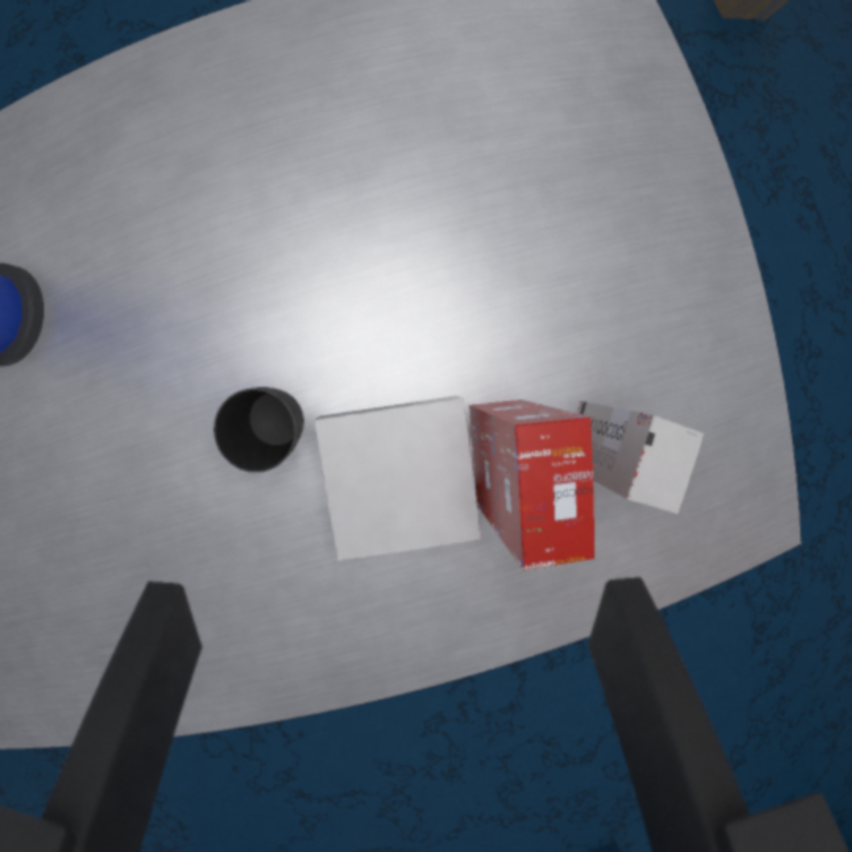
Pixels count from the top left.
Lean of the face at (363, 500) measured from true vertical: 90°
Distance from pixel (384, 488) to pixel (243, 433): 11 cm
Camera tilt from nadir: 8°
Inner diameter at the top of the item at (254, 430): 5 cm
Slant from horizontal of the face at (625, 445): 90°
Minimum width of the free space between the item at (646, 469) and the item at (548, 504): 3 cm
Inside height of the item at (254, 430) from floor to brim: 8 cm
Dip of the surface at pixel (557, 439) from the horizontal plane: 0°
